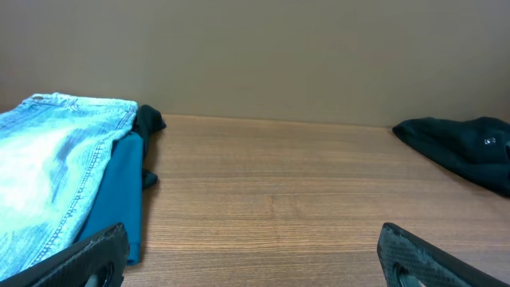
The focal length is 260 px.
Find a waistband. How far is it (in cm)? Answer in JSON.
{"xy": [56, 99], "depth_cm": 49.5}
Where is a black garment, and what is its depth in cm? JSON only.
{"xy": [466, 146], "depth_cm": 50.7}
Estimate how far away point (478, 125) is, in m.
0.542
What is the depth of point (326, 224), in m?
0.348
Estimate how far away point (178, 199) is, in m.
0.357
